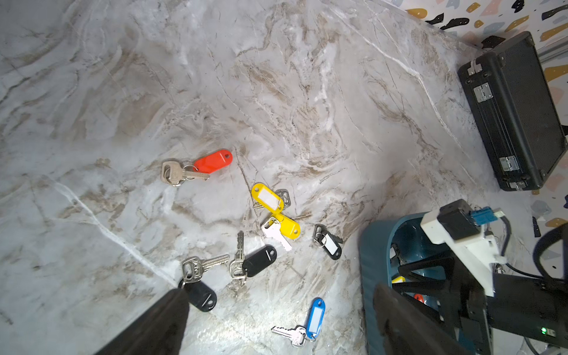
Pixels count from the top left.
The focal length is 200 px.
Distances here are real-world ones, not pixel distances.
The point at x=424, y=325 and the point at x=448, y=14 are 0.628 m apart.
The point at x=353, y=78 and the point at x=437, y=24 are 0.313 m apart.
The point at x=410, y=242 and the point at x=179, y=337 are 0.374 m apart.
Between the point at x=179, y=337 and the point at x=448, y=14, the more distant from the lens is the point at x=448, y=14.
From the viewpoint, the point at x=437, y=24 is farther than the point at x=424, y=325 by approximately 0.389 m.
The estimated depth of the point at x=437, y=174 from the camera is 0.397 m.
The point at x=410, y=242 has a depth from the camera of 0.346 m.
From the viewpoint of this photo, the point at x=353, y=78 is 0.341 m away.
